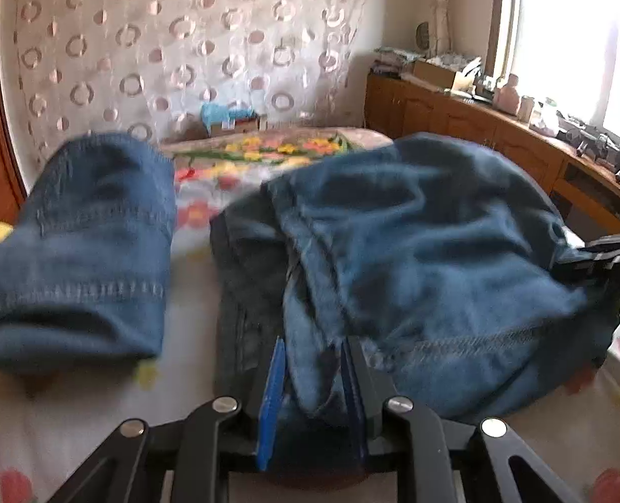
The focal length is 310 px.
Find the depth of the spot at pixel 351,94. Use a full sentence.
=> Relative to the camera, the spot at pixel 351,94 sits at a depth of 198.6 cm.
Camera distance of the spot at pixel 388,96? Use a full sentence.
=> The camera sees the spot at pixel 388,96 at a depth of 185.1 cm.
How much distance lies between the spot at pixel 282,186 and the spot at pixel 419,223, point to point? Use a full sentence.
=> In the real scene, the spot at pixel 282,186 and the spot at pixel 419,223 are separated by 10.7 cm, point to point.
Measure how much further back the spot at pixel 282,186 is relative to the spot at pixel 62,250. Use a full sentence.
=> Measured from the camera, the spot at pixel 282,186 sits behind the spot at pixel 62,250 by 7.4 cm.
